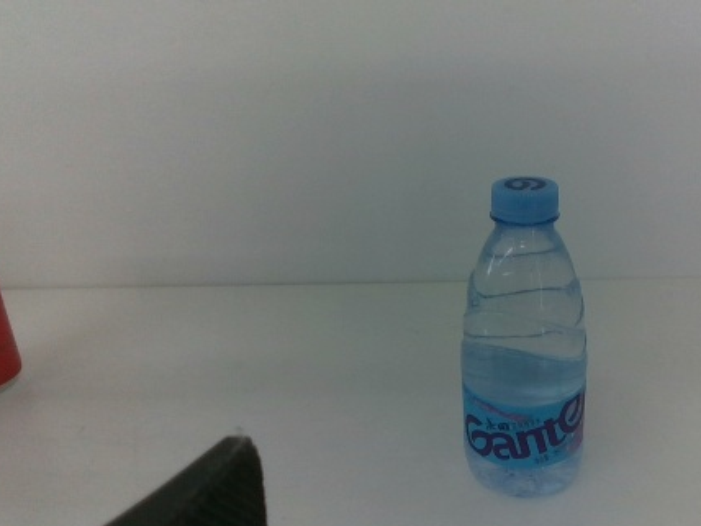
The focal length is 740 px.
How far in front of the end effector tip, along its axis, is the blue cap in centimetres? Digits only.
23.1
How far should the hand move laterally to line up with the blue cap in centimetres? Digits only. Positive means right.
2.7
Please say if the bottle is on the left or right of the tool.
right
Teleop check — nudging the hand 10 cm forward, would it still be short of the bottle? (Y/N)
Y.
